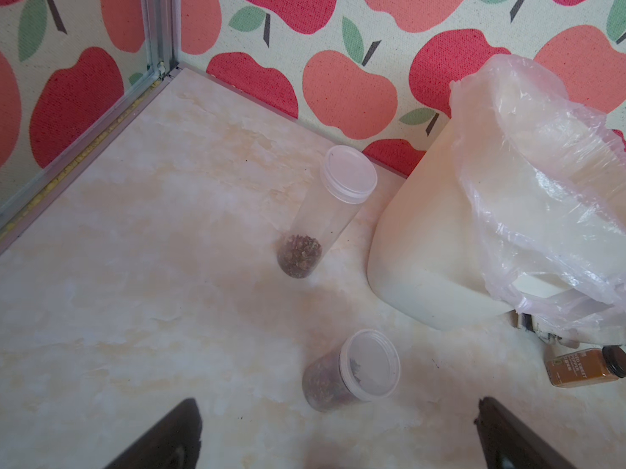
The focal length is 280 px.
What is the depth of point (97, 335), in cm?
27.0
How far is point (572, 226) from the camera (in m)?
0.219
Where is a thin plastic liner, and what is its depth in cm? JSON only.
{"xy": [567, 223], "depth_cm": 21.9}
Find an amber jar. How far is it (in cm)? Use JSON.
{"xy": [592, 365], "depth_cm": 44.3}
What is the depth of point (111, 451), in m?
0.238
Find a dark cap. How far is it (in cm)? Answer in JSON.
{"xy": [618, 362], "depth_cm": 42.3}
